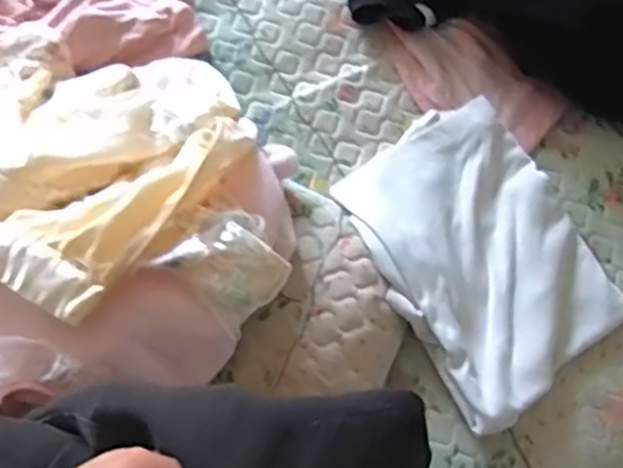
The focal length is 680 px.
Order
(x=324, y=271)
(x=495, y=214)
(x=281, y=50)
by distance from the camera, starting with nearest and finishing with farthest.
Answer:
1. (x=324, y=271)
2. (x=495, y=214)
3. (x=281, y=50)

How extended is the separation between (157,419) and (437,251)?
0.431m

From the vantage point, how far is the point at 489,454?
0.717 meters

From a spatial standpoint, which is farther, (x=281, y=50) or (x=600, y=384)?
(x=281, y=50)

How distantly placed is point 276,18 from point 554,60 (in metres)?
0.365

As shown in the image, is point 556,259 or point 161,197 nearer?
point 161,197

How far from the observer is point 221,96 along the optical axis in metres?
0.798

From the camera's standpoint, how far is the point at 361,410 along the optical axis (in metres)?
0.430

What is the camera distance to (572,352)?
29.15 inches

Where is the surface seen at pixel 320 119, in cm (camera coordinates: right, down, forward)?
(1.2, -14.4, 86.0)

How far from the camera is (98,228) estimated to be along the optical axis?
1.936 feet

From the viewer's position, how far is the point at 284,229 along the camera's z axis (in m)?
0.699

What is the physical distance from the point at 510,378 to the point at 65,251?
458 mm

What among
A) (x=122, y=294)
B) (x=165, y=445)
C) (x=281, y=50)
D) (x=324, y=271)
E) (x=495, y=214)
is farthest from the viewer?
(x=281, y=50)

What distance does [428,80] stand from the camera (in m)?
0.875

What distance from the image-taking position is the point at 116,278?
0.590m

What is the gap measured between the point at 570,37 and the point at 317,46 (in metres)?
0.319

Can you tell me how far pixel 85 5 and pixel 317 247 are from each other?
16.49 inches

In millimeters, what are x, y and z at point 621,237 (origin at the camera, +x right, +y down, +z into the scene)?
(372, 4, 807)

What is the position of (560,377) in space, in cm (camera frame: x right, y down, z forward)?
(27.5, 15.9, 74.5)

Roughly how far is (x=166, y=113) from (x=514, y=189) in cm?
40.7

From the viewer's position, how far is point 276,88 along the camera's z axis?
872 millimetres

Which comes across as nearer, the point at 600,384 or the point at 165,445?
the point at 165,445
